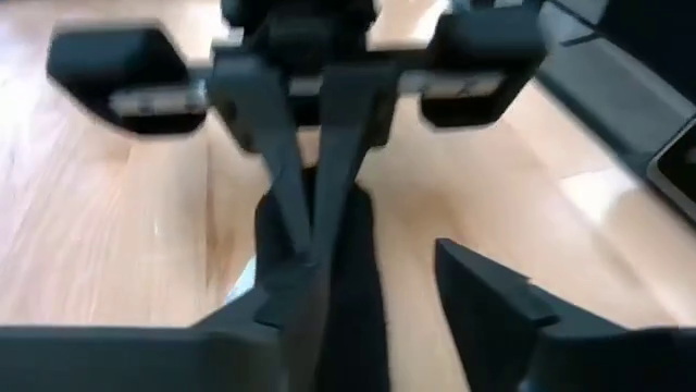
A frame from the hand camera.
The spot at pixel (274, 110): more than 34 centimeters from the lens or not? -> No
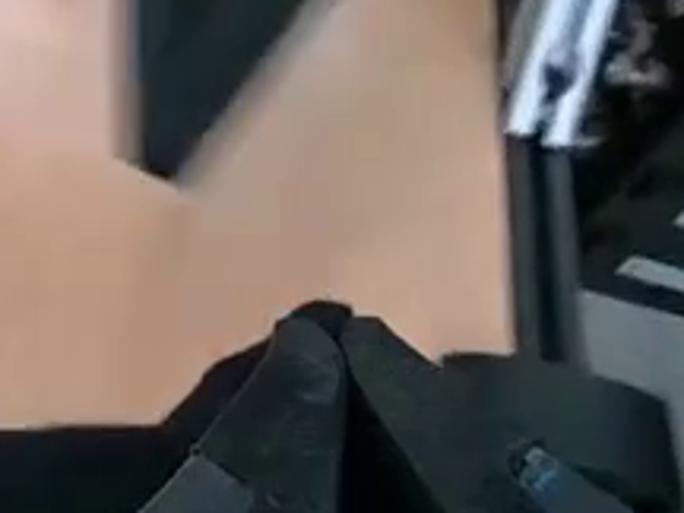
The spot at pixel (410, 172): more than 10 centimeters from the lens or not? -> Yes
